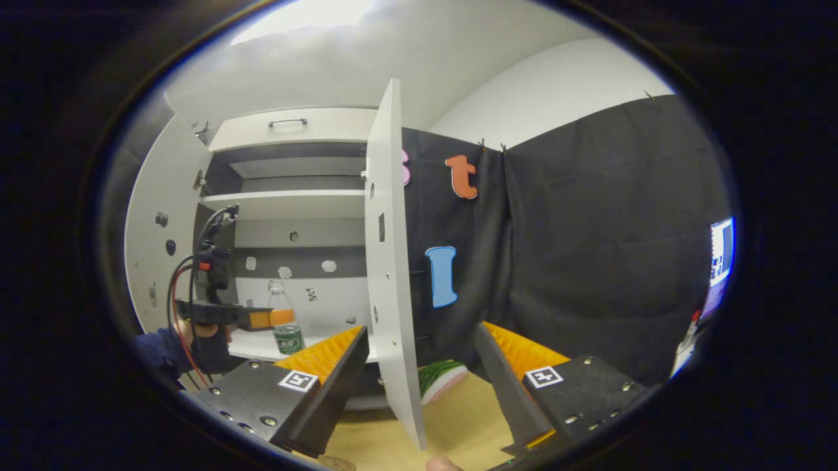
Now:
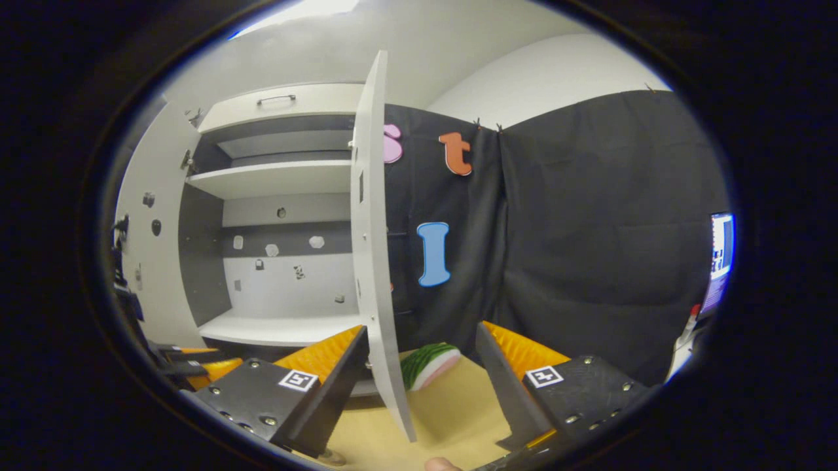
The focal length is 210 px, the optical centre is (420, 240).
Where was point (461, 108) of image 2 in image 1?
[465, 129]
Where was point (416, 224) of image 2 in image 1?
[425, 249]
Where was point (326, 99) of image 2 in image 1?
[337, 127]
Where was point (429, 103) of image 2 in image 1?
[433, 123]
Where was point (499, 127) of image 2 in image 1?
[503, 147]
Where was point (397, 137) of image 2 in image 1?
[405, 162]
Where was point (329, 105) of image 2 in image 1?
[340, 132]
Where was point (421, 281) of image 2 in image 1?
[430, 302]
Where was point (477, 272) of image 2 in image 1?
[484, 292]
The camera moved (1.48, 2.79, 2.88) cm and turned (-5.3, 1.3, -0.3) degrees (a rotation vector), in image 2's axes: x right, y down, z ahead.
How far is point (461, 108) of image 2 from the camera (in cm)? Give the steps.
In image 1: (465, 129)
Lens distortion: too large to triangulate
Estimated depth ~ 142.7 cm
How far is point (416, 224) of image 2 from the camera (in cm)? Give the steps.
In image 1: (425, 249)
Lens distortion: small
Corrected for the turn = (425, 249) rotated by (5.3, -1.3, 0.3) degrees = (420, 230)
Disparity in y = 230 - 224 = 6 px, too small to triangulate
Estimated depth ~ 84.5 cm
